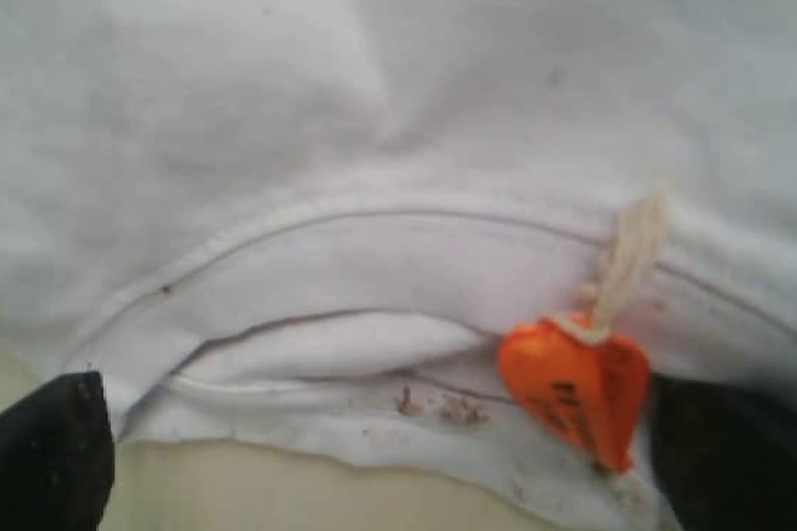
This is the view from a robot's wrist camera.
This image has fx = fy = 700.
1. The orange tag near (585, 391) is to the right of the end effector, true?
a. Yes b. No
a.
